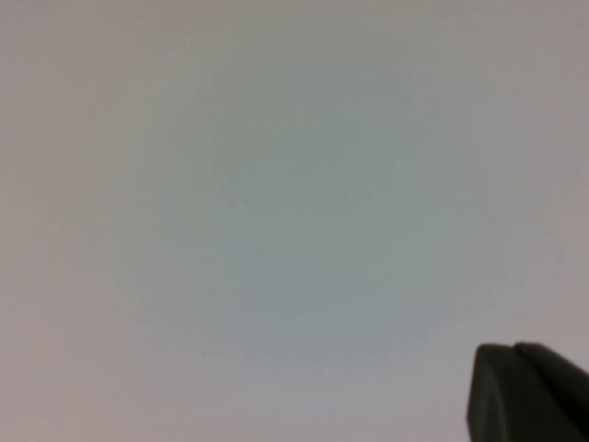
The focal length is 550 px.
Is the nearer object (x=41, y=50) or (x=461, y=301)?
(x=41, y=50)

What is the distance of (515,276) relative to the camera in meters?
0.39

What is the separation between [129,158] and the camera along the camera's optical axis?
0.37 meters

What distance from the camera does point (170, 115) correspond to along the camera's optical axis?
0.37 m

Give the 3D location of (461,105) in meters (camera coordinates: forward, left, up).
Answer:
(0.374, -0.115, 0.088)

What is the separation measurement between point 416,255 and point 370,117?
100mm

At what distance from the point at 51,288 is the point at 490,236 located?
304mm

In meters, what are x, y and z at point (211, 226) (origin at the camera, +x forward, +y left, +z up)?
(0.379, 0.054, 0.006)

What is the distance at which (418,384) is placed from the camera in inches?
15.61

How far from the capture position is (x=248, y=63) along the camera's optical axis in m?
0.36

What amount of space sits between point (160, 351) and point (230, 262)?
0.08 meters

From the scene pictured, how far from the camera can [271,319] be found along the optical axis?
387mm

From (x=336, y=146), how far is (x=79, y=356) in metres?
0.23

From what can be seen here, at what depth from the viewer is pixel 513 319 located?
394mm

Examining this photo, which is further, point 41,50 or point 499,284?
point 499,284

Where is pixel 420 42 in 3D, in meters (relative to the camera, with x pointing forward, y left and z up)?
(0.366, -0.086, 0.127)

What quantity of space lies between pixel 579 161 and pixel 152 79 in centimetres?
29.3

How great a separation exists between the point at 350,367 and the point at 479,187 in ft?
0.51

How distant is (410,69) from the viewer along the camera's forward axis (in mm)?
369

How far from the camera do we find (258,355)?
1.275ft
